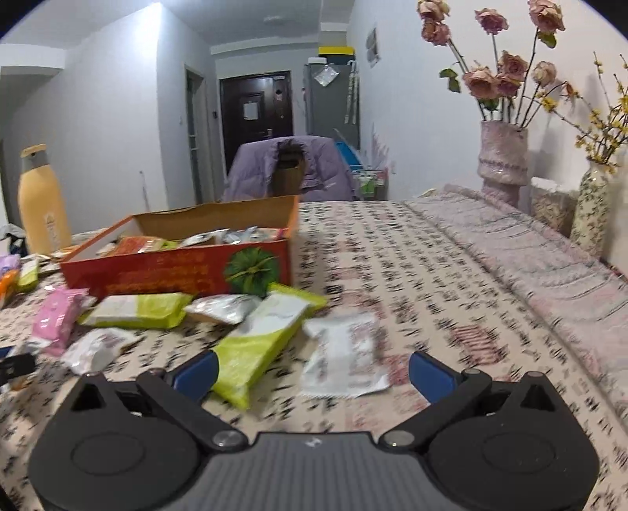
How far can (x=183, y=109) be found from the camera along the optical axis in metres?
2.750

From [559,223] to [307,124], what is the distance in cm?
292.3

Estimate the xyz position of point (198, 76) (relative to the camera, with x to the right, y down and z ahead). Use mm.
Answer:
(-1600, -2850, 3038)

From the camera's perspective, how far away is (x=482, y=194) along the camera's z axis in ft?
2.008

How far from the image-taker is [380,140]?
80.67 inches

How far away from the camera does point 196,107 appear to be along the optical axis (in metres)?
3.281

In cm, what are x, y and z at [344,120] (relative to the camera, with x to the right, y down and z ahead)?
(30.5, -172.5, 273.2)

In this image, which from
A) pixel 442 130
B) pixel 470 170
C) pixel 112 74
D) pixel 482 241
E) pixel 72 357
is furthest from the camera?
pixel 112 74

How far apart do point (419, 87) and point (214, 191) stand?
3579 mm

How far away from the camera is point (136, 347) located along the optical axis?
24.5cm

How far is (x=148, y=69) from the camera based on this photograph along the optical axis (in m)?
1.904

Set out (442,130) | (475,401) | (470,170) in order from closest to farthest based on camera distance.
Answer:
(475,401), (470,170), (442,130)

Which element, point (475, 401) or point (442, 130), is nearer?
point (475, 401)

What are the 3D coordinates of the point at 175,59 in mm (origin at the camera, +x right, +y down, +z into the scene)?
(-1560, -2495, 2257)

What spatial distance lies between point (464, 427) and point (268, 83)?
507.9cm

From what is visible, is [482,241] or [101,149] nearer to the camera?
[482,241]

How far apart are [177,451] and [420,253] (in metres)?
0.420

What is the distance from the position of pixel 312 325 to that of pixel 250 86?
16.263ft

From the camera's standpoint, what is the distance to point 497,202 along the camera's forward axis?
0.552m

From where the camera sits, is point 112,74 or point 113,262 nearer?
point 113,262

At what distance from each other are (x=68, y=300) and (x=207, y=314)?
195 millimetres

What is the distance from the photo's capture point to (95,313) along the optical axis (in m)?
0.266

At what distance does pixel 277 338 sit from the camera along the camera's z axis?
222 mm
